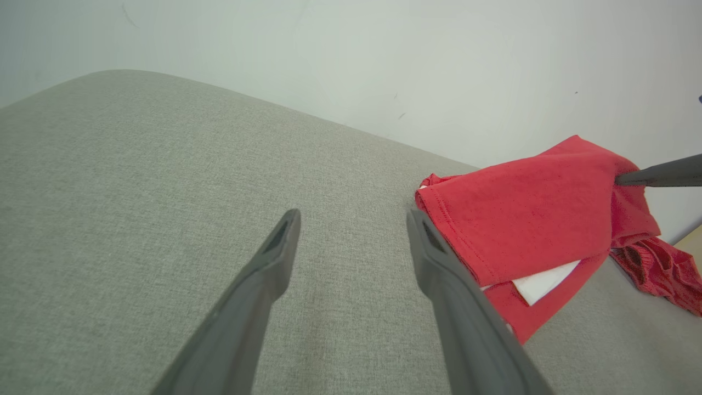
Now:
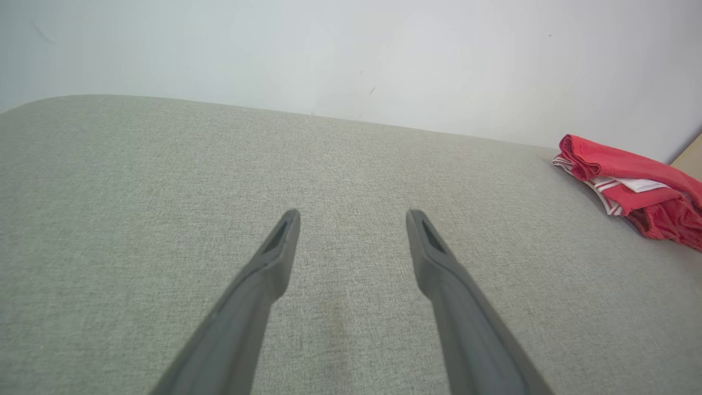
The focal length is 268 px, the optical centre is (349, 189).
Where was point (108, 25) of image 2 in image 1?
[184, 17]
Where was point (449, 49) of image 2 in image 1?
[480, 89]
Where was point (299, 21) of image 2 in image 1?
[349, 42]
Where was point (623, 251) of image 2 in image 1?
[614, 297]
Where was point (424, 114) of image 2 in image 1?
[447, 144]
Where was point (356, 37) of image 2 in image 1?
[397, 64]
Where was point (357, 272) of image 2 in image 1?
[368, 255]
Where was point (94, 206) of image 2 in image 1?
[163, 160]
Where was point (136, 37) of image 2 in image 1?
[206, 32]
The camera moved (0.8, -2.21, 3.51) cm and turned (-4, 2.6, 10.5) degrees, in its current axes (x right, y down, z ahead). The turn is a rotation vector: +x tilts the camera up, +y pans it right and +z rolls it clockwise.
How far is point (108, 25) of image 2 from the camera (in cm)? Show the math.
Match in image 1: (184, 17)
Lens distortion: too large to triangulate
Estimated depth ≈ 41.3 cm
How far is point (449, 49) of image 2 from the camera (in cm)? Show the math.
Match in image 1: (480, 89)
Lens distortion: small
Without the rotation = (480, 89) rotated by (4, -2.6, -10.5) degrees = (447, 48)
Shift in x = 447 - 449 = -2 px, too small to triangulate
Estimated depth ≈ 55.5 cm
